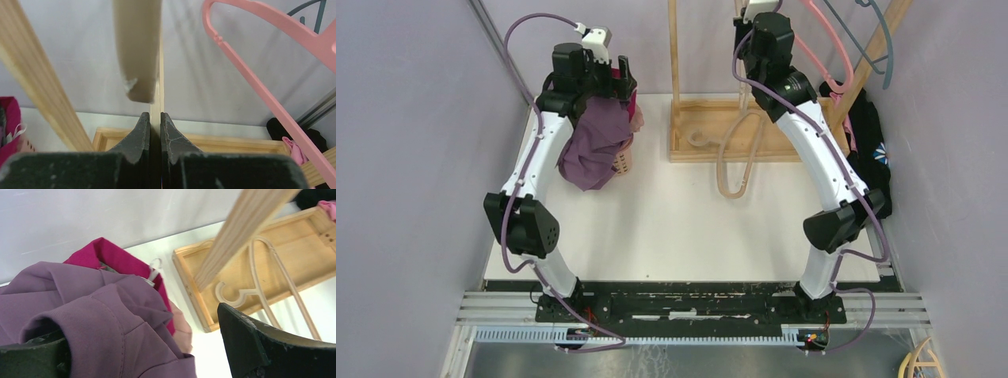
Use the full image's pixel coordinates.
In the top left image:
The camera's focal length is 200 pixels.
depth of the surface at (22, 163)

Relative to the camera, the surface at (22, 163) sits at a depth of 3 cm.

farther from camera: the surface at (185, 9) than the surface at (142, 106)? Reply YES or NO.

NO

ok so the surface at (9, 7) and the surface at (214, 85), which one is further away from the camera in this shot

In this photo, of the surface at (9, 7) and the surface at (214, 85), the more distant one is the surface at (214, 85).

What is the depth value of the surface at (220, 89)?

Relative to the camera, the surface at (220, 89) sits at a depth of 56 cm.

